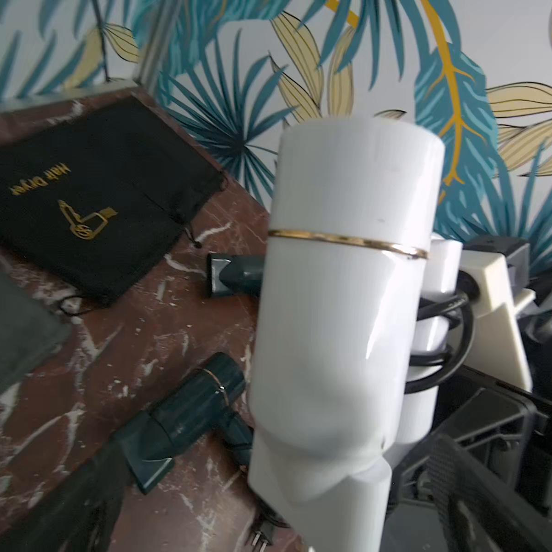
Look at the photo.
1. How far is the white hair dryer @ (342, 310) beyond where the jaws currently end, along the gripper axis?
2.4 cm.
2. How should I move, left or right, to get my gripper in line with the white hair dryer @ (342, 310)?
Right.
